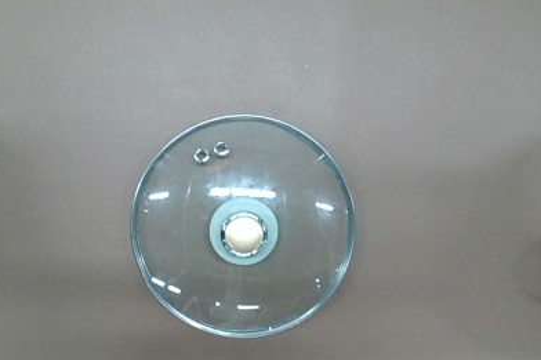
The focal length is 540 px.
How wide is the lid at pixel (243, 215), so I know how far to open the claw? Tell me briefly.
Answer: Best guess: 9.4 inches.
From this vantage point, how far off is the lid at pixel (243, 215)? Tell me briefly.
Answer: That's 22.0 inches.
